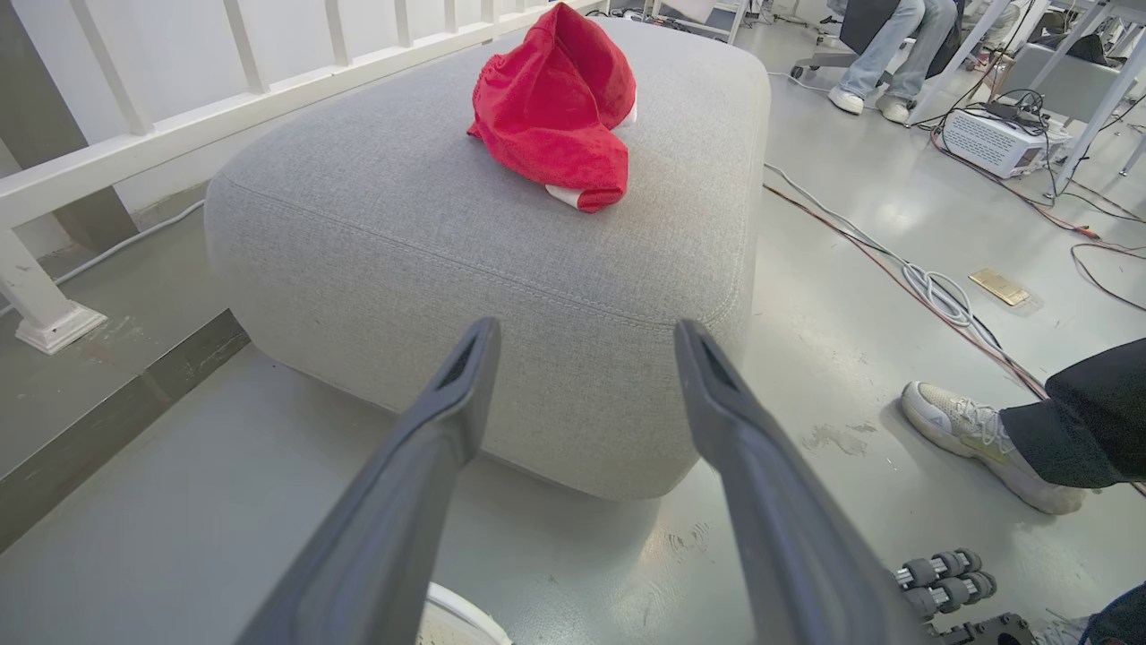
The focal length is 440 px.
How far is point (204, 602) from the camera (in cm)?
40.8
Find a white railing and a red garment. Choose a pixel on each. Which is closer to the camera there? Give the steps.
White railing: at (134, 143), depth ≈ 52.8 cm
Red garment: at (555, 117), depth ≈ 37.1 cm
Compare the depths: 37.1 < 52.8
Answer: red garment
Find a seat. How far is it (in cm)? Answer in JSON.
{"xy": [404, 233], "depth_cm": 35.9}
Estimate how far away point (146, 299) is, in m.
0.578
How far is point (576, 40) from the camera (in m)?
0.360
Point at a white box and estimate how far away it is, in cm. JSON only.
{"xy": [993, 139], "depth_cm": 170.8}
